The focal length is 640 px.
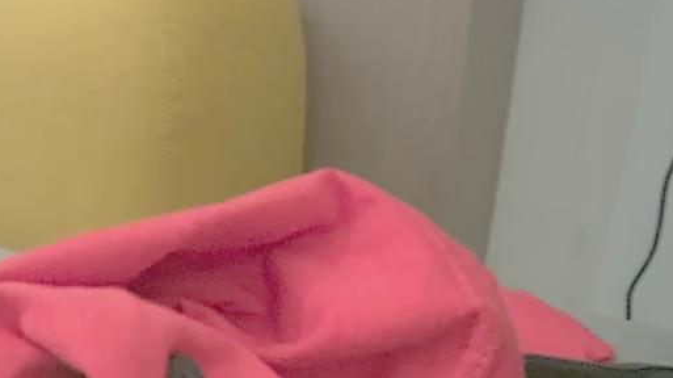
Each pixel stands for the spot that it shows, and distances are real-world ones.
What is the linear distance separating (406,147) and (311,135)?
0.128 m

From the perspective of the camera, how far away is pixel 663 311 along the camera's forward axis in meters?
1.052

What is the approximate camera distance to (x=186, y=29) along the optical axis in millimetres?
679

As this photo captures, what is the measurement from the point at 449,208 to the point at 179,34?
41.7 centimetres

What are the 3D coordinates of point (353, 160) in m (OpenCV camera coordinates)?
(0.019, -0.035, 0.924)

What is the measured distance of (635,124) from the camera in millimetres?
1040

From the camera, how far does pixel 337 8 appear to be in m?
0.897

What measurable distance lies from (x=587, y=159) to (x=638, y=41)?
0.527 feet

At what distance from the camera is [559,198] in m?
1.098

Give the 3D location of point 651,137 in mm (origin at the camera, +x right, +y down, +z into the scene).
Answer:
(407, -59, 1032)

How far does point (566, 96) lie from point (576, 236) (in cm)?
20.5

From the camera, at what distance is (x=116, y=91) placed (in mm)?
672

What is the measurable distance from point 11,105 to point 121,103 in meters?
0.176

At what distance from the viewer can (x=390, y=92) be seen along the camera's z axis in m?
0.888

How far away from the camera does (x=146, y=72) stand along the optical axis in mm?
665

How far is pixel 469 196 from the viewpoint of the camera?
0.982 meters

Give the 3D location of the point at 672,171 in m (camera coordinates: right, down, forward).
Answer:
(0.433, -0.013, 1.025)
